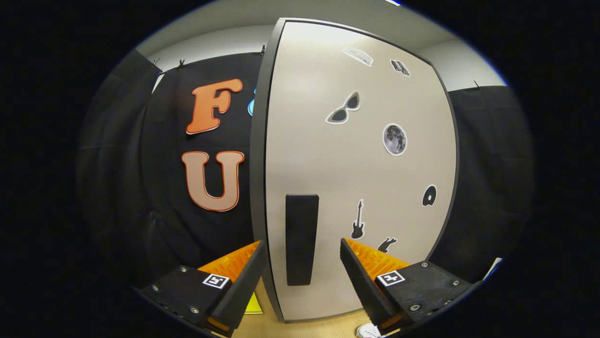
[INFO] further back: the surface at (216, 236) or the surface at (349, 232): surface at (216, 236)
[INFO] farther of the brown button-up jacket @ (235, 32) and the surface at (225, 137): no brown button-up jacket in this image
[INFO] pixel of the shoe cabinet door: (357, 180)
[INFO] the surface at (389, 202) camera distance (cm): 19.5
